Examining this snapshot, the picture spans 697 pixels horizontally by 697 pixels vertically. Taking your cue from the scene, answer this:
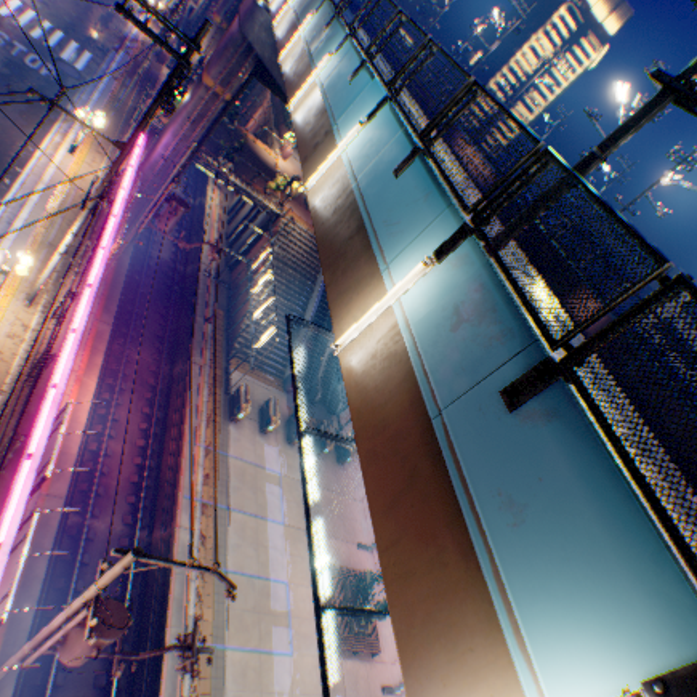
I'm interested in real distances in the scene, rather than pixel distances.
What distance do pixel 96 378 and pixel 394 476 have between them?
21.8m

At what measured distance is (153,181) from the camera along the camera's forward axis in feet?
94.4

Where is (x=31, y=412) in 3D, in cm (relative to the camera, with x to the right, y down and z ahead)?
(-776, 158, 1287)

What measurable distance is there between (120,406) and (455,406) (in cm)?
2356

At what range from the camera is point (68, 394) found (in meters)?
22.3

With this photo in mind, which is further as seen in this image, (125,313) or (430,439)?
(125,313)

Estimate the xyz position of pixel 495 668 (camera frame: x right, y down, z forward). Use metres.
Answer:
(1.15, 2.49, 3.90)

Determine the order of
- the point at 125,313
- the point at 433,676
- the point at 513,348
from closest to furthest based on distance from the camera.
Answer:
1. the point at 433,676
2. the point at 513,348
3. the point at 125,313

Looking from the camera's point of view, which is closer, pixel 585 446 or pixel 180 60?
pixel 585 446

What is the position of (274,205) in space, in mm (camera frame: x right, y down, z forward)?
(-4947, -9704, 35359)

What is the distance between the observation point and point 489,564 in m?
4.30

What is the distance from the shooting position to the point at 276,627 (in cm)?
2191

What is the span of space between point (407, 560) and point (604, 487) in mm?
2055

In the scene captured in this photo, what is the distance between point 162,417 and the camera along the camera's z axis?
26649mm

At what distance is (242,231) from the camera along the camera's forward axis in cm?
3902

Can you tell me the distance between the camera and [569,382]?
4597 millimetres

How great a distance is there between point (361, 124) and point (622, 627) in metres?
9.52

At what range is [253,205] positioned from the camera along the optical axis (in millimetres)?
39369

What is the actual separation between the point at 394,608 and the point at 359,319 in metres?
3.93

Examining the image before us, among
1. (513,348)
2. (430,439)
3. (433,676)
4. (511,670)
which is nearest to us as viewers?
(511,670)

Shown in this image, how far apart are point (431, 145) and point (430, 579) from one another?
6.39 meters

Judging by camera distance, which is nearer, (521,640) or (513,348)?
(521,640)

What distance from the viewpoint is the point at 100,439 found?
23.4m
